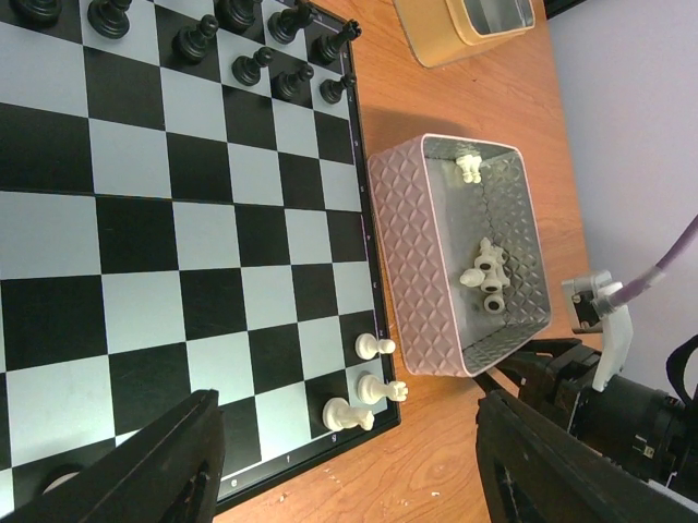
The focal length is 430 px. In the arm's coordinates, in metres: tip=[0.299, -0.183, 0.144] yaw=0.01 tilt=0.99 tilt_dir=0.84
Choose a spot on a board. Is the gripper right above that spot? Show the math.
Board: at (188, 236)
Where the gripper would land: (152, 394)
Error right in the picture ~ 0.009 m
Error up in the picture ~ 0.069 m
Picture right, in the arm's axes = (cos(yaw), sin(yaw)) = (cos(0.01), sin(0.01)) = (1.000, 0.010)
Picture up, in the arm's axes = (-sin(yaw), cos(yaw)) = (-0.010, 1.000)
Move = error right * picture right + error up * picture up = 0.009 * (1.000, 0.010) + 0.069 * (-0.010, 1.000) = (0.008, 0.069) m
Goal = tip + move = (0.299, -0.183) + (0.008, 0.069) = (0.307, -0.114) m
Length of the move = sqrt(0.008**2 + 0.069**2) = 0.069 m
Lined up (within 0.02 m)? 0.069 >= 0.02, so no
